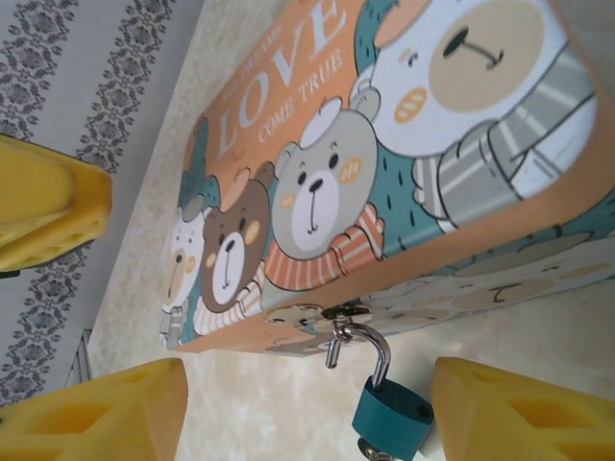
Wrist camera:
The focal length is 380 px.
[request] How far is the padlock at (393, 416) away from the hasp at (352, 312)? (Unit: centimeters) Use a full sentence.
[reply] The straight-line distance between the padlock at (393, 416) and the hasp at (352, 312) is 3.9 cm.
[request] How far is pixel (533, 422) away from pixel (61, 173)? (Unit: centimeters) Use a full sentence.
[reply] The straight-line distance between pixel (533, 422) and pixel (61, 173) is 14.7 cm.
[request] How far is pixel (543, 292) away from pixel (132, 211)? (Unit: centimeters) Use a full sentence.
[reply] The straight-line distance between pixel (543, 292) and pixel (132, 211) is 71.7 cm.
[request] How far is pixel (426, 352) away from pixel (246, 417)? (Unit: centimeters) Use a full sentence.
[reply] The straight-line distance between pixel (426, 352) and pixel (246, 417) is 13.3 cm.
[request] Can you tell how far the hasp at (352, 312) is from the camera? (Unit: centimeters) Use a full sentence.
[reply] In this image, the depth of the hasp at (352, 312) is roughly 11.7 cm.
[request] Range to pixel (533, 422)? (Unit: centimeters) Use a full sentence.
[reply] Pixel (533, 422) lies at roughly 7.3 cm from the camera.
